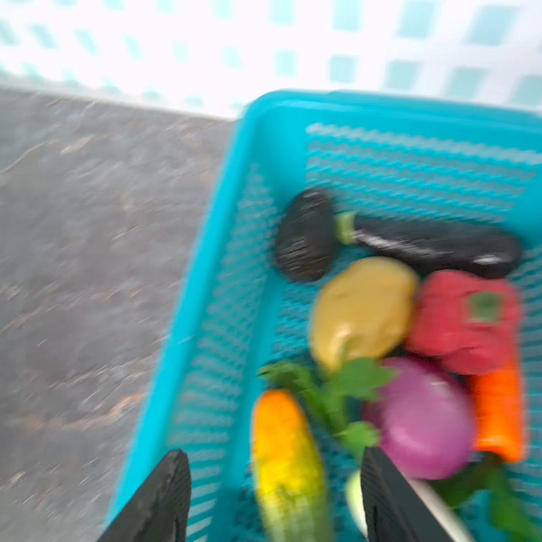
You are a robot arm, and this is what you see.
Q: In the hand cam, gripper up or down to aim squarely at the turquoise basket at (406,157)?
A: Up.
Q: The turquoise basket at (406,157) is on the left or the right of the end effector?
A: Right.
Q: to reach the red pepper at (466,324) do the jaws go right? Reply YES or NO.
A: YES.
Q: Is the food at (360,319) on the left or right of the gripper as seen in the photo?
A: Right.
Q: How far does the arm still need to advance before the fingertips are even with the turquoise basket at (406,157), in inches? Roughly is fine.
A: About 8 in.
